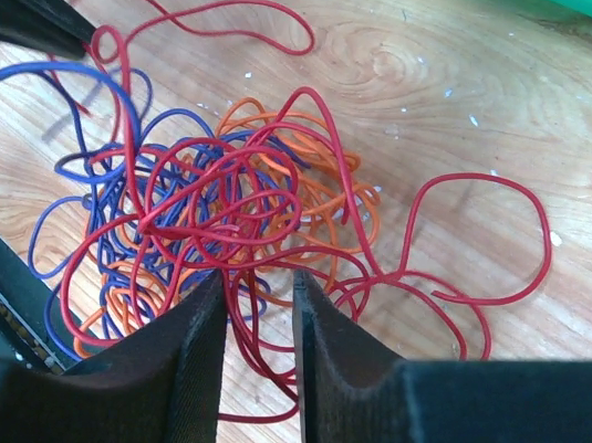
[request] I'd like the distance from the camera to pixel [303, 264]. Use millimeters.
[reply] 180 mm
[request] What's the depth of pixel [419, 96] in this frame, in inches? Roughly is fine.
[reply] 7 in
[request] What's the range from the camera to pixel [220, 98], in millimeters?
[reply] 209 mm
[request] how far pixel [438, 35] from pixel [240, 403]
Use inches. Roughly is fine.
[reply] 6 in
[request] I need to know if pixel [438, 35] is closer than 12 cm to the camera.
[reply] no
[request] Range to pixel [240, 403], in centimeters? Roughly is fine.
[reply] 19 cm
